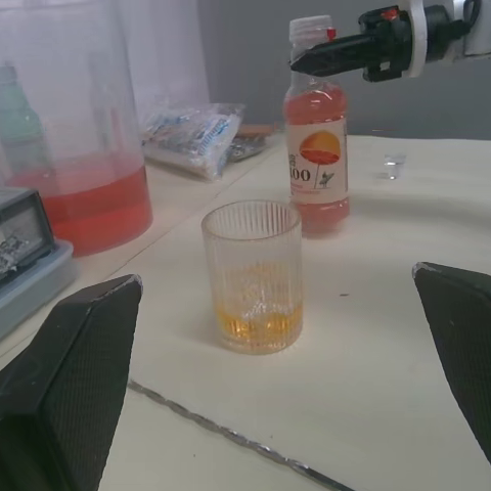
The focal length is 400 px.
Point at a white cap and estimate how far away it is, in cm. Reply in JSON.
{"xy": [308, 28], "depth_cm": 37.5}
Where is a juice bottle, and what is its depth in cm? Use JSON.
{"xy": [315, 101], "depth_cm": 38.4}
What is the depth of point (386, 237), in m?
0.420
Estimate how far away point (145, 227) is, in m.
0.491
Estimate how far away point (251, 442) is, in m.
0.229
